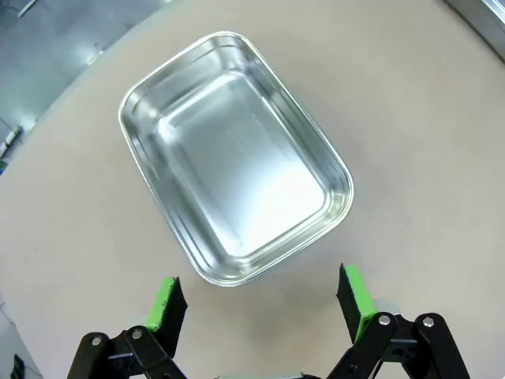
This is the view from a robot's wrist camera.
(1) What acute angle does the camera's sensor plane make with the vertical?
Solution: 79 degrees.
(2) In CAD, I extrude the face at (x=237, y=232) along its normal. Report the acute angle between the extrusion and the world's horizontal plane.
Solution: 89 degrees.
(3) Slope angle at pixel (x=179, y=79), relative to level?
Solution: 82 degrees.
